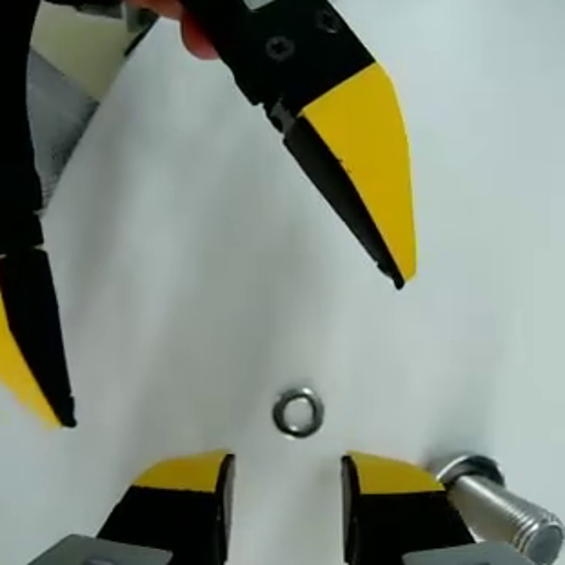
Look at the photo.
Q: What distance separates the loose washer from the camera?
A: 139 mm
Q: Edge to edge, how wide is the loose washer?
A: 19 mm
